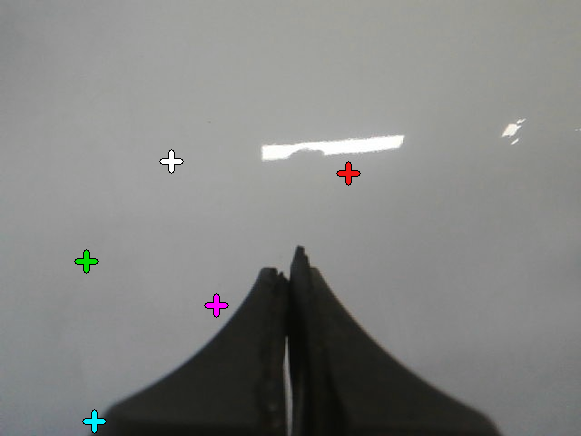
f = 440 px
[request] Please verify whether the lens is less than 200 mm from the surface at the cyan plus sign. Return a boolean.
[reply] False
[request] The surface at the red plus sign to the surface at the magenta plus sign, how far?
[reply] 157 mm
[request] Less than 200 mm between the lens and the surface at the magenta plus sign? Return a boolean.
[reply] False
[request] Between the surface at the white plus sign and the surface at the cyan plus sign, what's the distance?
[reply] 218 mm
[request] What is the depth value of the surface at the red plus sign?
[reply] 383 mm
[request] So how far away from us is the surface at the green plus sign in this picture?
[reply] 359 mm
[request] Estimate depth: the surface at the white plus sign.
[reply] 367 mm
